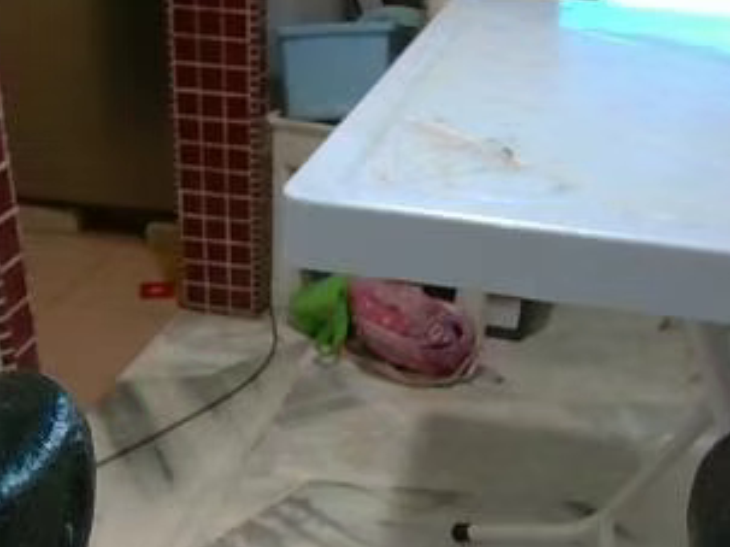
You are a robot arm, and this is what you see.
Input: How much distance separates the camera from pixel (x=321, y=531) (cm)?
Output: 134 cm.
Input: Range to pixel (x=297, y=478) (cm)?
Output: 146 cm.
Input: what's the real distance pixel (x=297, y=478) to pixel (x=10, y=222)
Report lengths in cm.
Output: 65 cm.
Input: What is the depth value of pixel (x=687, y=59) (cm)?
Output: 92 cm.
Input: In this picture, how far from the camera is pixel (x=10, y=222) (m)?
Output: 0.98 m.
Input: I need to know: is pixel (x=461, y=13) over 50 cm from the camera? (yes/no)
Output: Yes.
